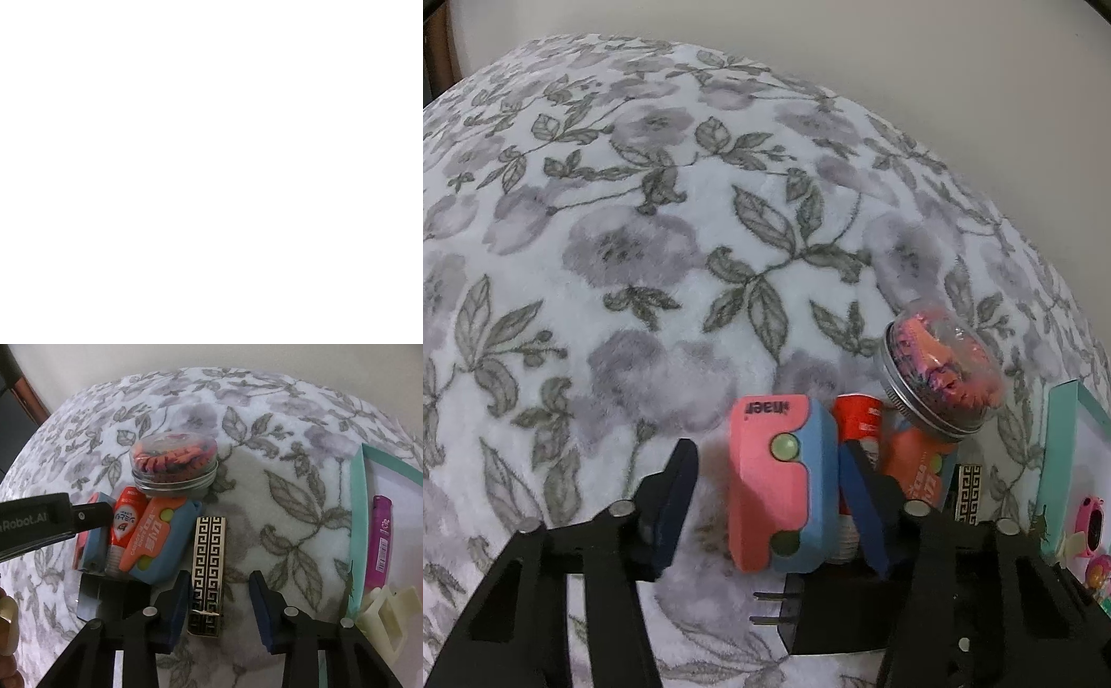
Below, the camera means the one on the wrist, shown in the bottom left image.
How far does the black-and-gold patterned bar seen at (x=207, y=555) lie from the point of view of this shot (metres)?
0.118 m

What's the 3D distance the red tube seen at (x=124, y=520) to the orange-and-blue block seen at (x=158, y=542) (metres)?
0.038 m

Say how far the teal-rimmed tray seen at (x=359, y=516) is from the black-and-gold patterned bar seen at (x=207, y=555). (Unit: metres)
0.110 m

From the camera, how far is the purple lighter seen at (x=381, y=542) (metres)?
0.098 m

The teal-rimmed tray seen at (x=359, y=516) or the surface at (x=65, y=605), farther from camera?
the surface at (x=65, y=605)

